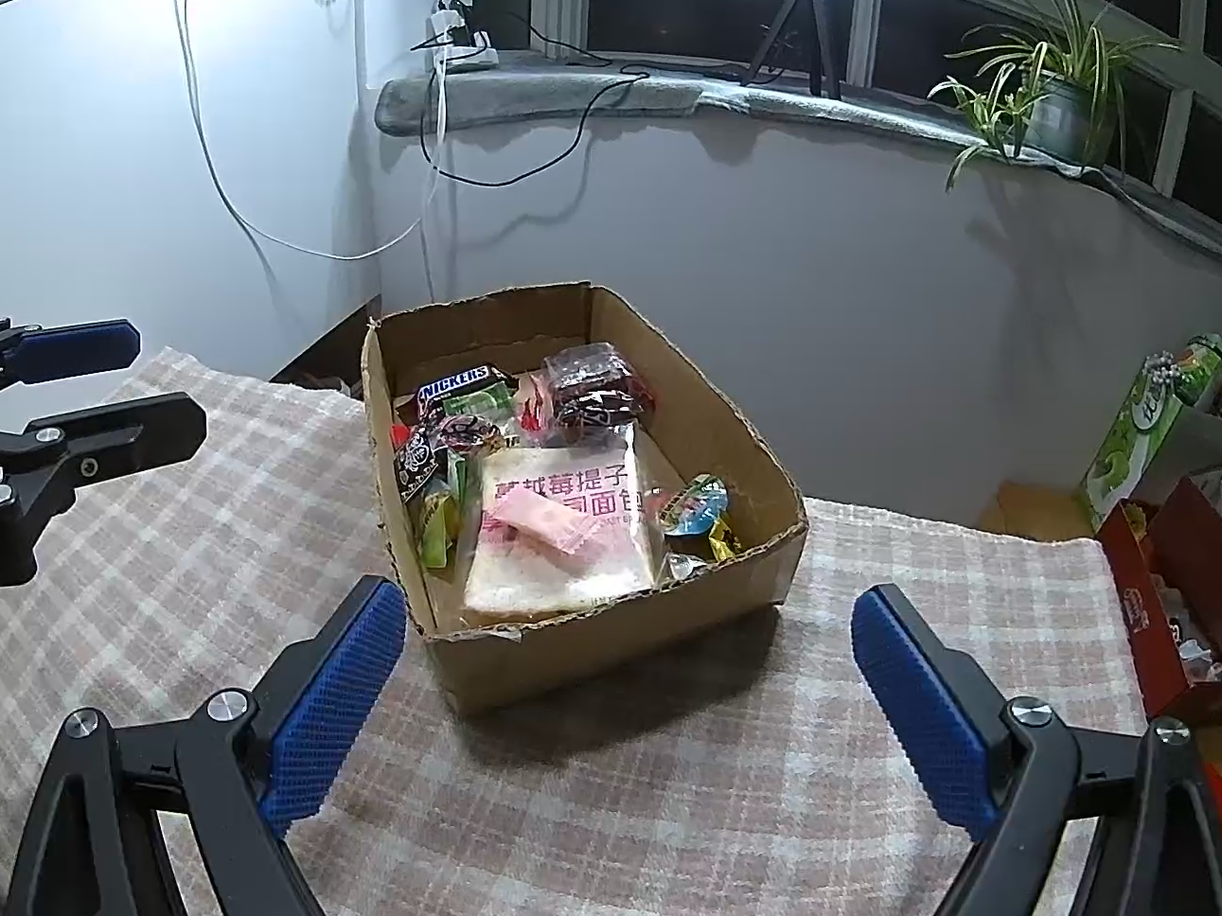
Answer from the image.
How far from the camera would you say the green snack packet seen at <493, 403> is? 36.4 cm.
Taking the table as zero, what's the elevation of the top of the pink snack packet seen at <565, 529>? 5.0 cm.
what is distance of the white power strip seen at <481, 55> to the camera 71.4 cm.
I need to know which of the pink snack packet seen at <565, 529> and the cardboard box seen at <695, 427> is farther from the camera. The cardboard box.
